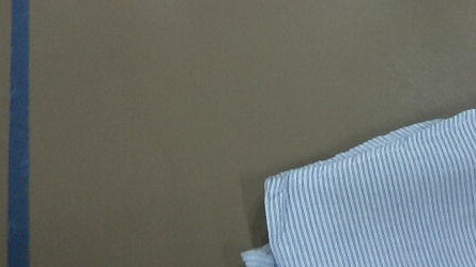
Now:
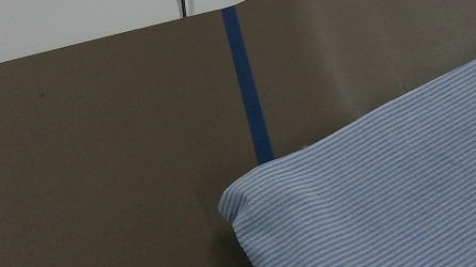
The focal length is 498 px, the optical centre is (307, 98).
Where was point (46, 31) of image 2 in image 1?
out of view
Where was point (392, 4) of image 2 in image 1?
out of view
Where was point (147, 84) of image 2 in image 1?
out of view
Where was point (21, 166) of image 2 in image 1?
out of view
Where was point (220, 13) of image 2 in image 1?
out of view
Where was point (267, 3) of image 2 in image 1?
out of view
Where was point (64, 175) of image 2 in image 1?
out of view
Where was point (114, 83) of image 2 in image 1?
out of view
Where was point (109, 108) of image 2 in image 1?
out of view
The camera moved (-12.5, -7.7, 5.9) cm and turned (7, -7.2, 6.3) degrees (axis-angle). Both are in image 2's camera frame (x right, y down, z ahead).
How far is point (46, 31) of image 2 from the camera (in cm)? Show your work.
In image 1: out of view, so can't triangulate
Depth by eye: about 50.4 cm
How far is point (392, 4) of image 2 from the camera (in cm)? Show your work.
In image 1: out of view, so can't triangulate
Depth by eye: about 35.2 cm
